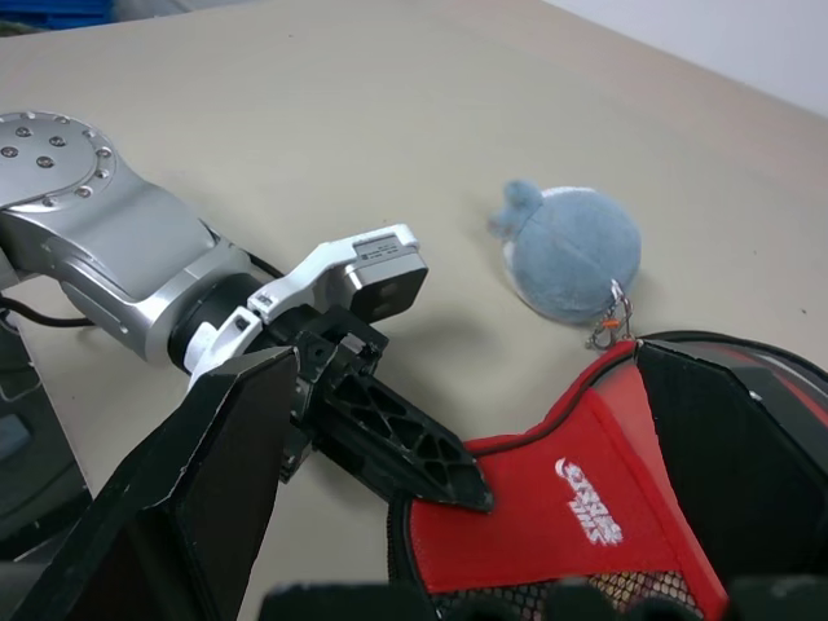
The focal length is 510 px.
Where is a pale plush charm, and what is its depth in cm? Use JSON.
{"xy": [568, 254], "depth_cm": 27.6}
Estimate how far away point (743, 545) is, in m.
0.070
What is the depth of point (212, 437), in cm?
6.5
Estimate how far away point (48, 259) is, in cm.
18.6
